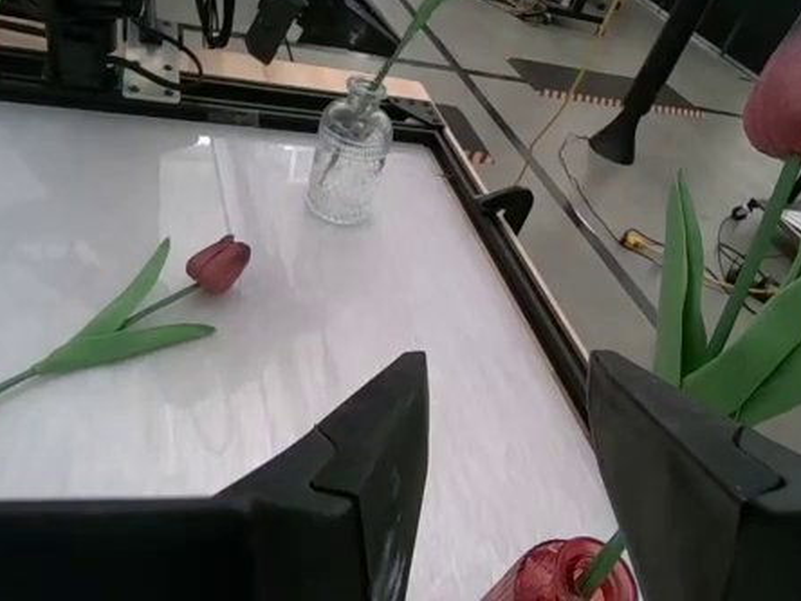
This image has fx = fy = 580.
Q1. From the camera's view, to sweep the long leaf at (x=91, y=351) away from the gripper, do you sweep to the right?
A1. no

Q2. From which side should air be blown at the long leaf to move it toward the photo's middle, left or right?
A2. left

